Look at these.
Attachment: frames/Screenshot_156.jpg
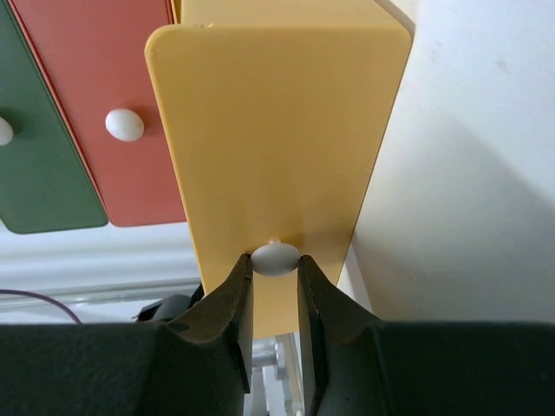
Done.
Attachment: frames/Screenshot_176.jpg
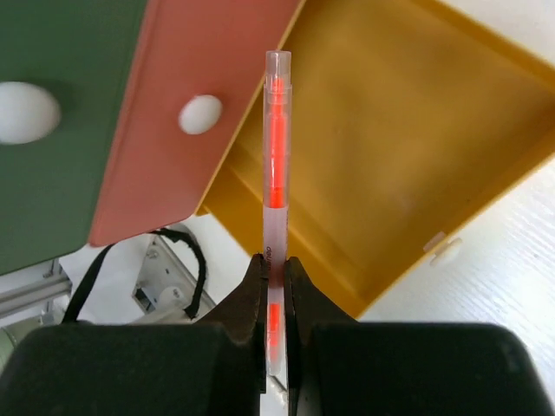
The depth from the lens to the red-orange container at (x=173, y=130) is 160 mm.
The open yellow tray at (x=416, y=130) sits 210 mm from the camera.
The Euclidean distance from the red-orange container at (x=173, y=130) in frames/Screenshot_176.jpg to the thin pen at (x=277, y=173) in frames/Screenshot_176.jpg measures 65 mm.
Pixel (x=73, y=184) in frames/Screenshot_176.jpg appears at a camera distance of 143 mm.
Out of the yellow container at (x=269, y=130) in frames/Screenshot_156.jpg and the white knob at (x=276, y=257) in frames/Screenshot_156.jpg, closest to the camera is the yellow container.
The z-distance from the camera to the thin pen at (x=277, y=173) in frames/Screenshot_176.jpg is 126 mm.
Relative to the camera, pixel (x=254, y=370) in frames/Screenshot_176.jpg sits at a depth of 84 mm.
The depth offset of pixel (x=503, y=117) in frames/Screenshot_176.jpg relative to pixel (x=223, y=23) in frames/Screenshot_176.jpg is 48 mm.
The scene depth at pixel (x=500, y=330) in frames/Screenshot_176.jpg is 34 mm.
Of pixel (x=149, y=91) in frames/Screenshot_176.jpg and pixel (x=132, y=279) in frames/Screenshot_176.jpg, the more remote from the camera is pixel (x=132, y=279) in frames/Screenshot_176.jpg.
